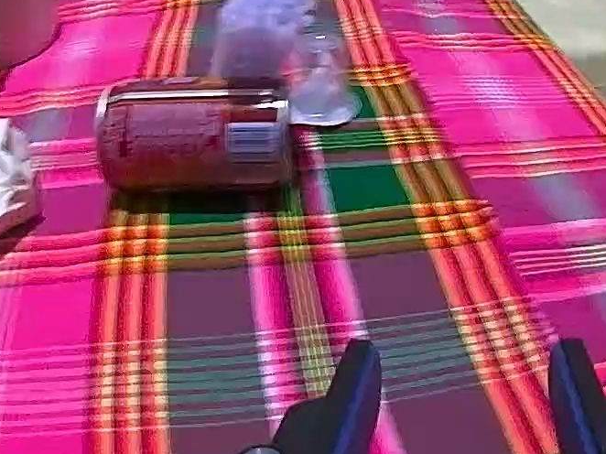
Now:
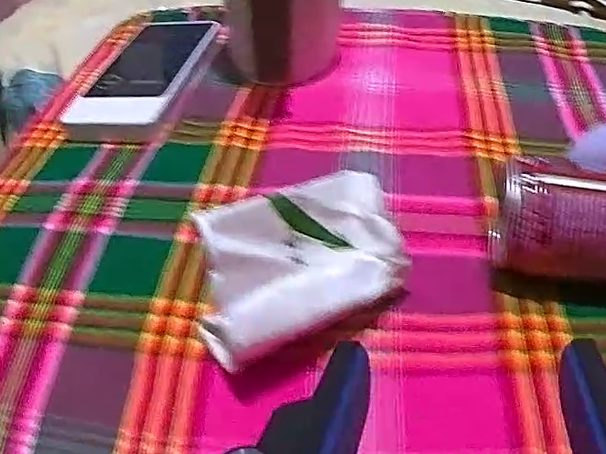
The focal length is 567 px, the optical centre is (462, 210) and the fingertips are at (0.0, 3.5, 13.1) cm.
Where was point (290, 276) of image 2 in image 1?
out of view
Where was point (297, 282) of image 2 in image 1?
out of view
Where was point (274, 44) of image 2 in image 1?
out of view
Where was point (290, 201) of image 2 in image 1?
out of view
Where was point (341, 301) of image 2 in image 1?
out of view
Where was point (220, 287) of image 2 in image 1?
out of view
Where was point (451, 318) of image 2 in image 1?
[71, 236]
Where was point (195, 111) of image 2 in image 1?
out of view
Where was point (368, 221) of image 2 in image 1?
out of view
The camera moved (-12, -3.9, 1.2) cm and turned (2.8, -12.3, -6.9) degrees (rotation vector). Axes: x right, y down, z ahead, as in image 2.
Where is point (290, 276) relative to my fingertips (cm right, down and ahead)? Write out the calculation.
Same point in image 1: out of view, so can't triangulate
Depth ≈ 18.6 cm
Right of the camera ≈ -5.9 cm
Down from the camera ≈ 2.3 cm
From the fingertips = (right, down, depth) - fingertips = (-5.9, 2.3, 18.6) - (0.0, 3.5, 13.1) = (-5.9, -1.2, 5.5) cm
If I closed now, would that point be between the fingertips? no
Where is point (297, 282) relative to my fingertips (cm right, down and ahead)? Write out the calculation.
Same point in image 1: out of view, so can't triangulate
Depth ≈ 18.7 cm
Right of the camera ≈ -5.6 cm
Down from the camera ≈ 2.5 cm
From the fingertips = (right, down, depth) - fingertips = (-5.6, 2.5, 18.7) - (0.0, 3.5, 13.1) = (-5.6, -1.0, 5.6) cm
If I closed now, would that point be between the fingertips? no
